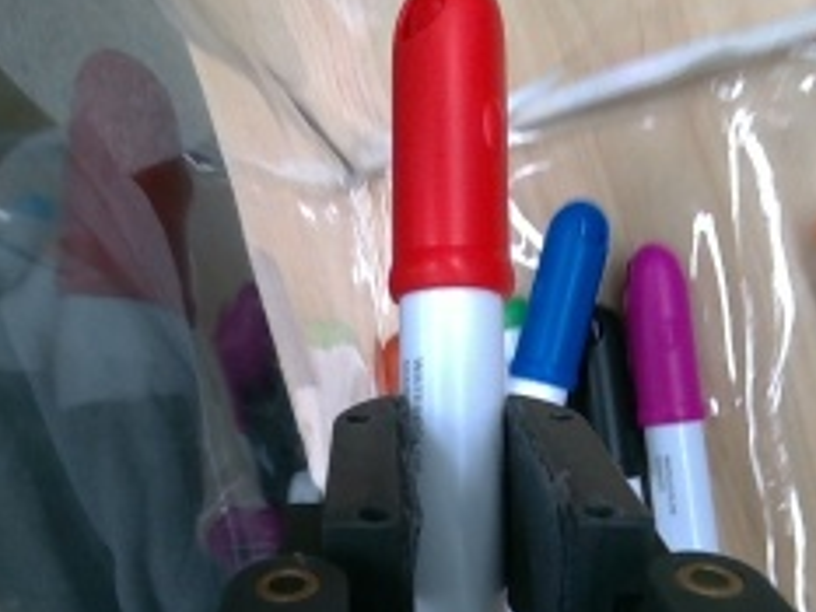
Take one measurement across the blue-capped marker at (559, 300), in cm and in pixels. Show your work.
True size ≈ 1.6 cm
Opposite edges: (530, 293), (591, 308)
Apparent size = √((591 − 530)² + (308 − 293)²) = 63 px
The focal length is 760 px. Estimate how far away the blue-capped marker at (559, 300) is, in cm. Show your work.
Depth = focal length × true size ÷ apparent size = 760 × 1.6 ÷ 63 = 19.3 cm
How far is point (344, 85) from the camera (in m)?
0.235
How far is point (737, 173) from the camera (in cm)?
20.1
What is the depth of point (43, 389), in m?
0.278
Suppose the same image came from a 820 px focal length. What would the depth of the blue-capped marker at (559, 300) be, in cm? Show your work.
Depth = focal length × true size ÷ apparent size = 820 × 1.6 ÷ 63 = 20.8 cm
